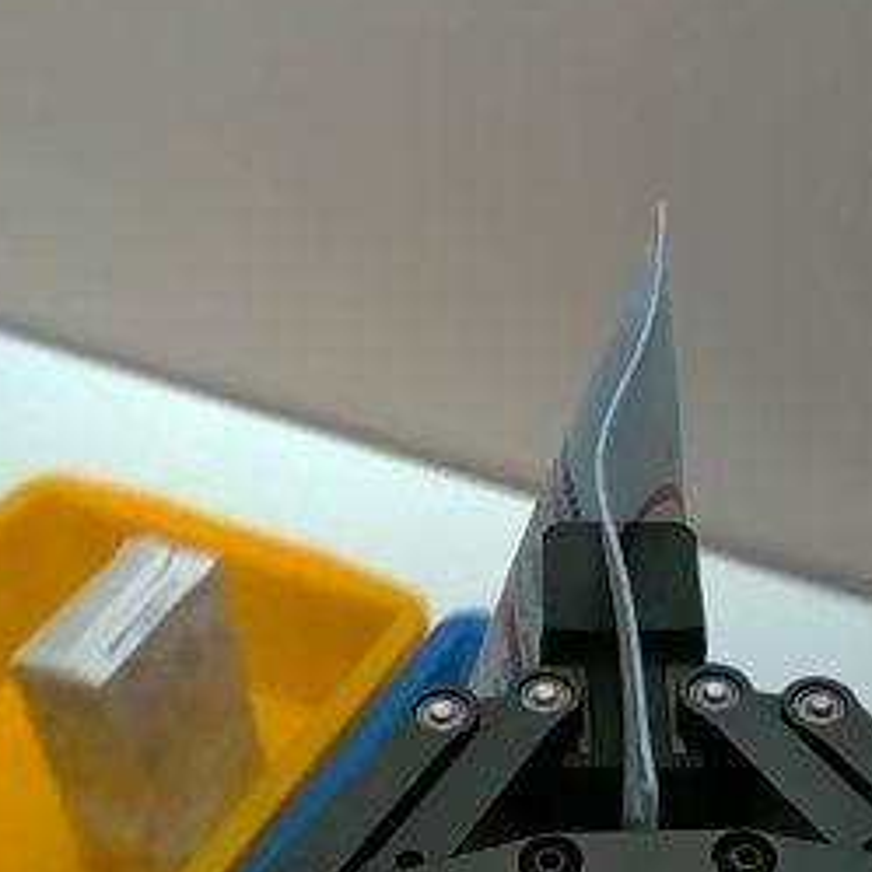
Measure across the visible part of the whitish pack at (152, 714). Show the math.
Actual size ≈ 6.5 cm
Edges: (44, 756), (244, 679)
Size in pixels = √((244 - 44)² + (756 - 679)²) = 214 px
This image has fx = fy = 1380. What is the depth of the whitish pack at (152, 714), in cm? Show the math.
Depth = focal length · actual size / size in pixels = 1380 · 6.5 / 214 = 41.9 cm
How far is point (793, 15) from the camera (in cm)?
44.5
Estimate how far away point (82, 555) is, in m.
0.519
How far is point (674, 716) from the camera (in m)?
0.153
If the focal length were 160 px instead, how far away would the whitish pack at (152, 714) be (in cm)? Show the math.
Depth = focal length · actual size / size in pixels = 160 · 6.5 / 214 = 4.9 cm
